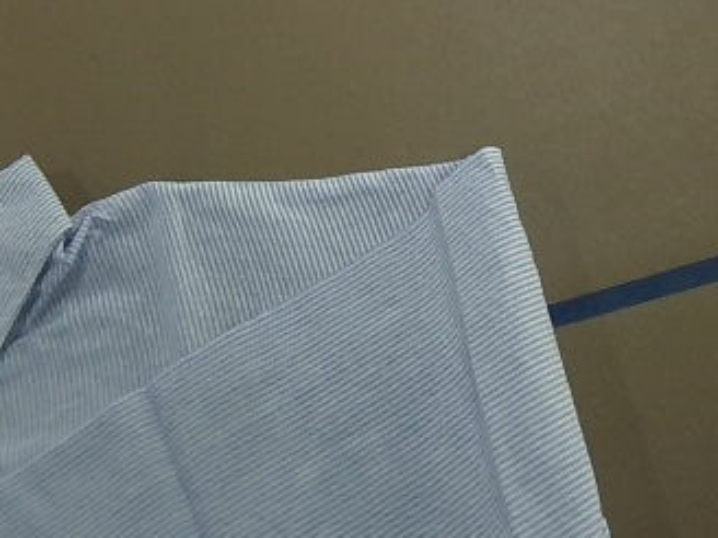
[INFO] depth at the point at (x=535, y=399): 0.378 m
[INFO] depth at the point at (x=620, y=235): 0.409 m
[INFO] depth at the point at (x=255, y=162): 0.453 m
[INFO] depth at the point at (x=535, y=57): 0.443 m
